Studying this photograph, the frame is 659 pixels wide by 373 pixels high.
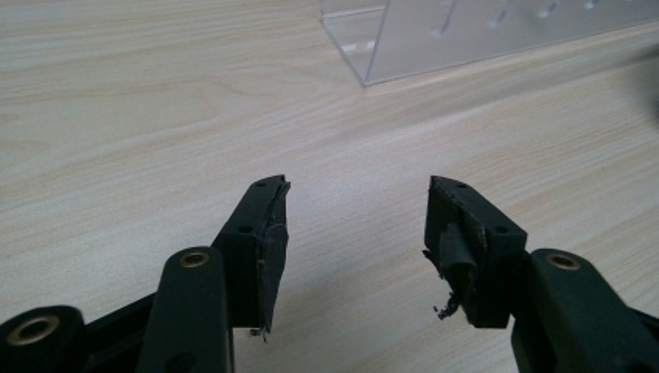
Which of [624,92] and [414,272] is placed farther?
[624,92]

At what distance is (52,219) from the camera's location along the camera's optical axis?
133 millimetres

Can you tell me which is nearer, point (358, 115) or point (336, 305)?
point (336, 305)

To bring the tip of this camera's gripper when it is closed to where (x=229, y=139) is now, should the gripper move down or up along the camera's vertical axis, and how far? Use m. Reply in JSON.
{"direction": "up", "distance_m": 0.031}

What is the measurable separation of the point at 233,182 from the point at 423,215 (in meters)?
0.087

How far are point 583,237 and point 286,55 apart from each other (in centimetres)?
18.1

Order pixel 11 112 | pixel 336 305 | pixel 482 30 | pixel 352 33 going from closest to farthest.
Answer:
pixel 336 305, pixel 11 112, pixel 482 30, pixel 352 33

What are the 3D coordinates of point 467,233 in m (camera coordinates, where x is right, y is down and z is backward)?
(0.034, 0.012, -0.082)

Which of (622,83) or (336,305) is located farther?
(622,83)

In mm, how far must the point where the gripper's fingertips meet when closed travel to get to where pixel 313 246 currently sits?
36

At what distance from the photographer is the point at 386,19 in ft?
0.505

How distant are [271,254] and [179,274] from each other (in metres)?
0.021

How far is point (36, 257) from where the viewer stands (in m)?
0.126

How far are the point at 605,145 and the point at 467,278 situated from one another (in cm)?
17.4

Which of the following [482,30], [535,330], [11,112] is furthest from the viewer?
[482,30]

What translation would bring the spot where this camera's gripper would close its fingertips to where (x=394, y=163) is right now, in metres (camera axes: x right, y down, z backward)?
(0.022, -0.019, -0.054)

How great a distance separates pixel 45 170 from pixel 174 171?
0.175 ft

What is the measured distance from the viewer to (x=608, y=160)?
185 millimetres

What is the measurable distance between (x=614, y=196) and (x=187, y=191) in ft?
0.690

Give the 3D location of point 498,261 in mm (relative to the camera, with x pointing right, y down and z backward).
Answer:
(37, 16, -74)

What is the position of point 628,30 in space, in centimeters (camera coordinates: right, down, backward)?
(22.6, -11.9, -25.4)

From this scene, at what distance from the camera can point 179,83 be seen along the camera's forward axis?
0.178 metres

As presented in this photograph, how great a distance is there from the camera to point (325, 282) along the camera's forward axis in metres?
0.134

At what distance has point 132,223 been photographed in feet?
0.449

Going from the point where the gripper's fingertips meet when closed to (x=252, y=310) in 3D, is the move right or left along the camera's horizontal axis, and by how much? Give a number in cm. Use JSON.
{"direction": "left", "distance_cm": 2.7}

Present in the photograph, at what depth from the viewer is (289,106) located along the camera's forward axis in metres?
0.178

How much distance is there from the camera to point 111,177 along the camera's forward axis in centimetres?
14.6
